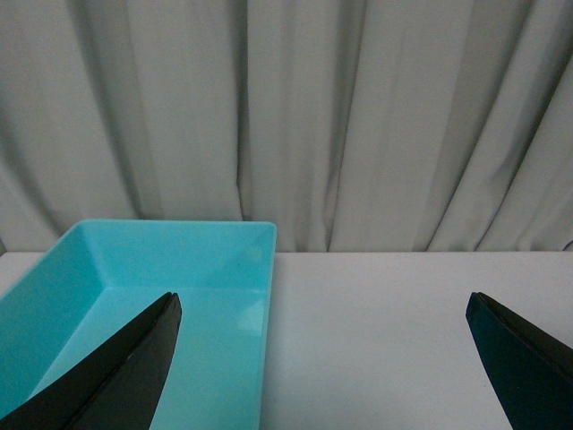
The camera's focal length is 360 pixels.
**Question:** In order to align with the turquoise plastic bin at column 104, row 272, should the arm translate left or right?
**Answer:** left

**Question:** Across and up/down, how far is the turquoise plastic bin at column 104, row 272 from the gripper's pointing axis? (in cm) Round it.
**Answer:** 25 left, 22 down

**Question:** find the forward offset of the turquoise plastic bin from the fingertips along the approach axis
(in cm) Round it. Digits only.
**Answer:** 29

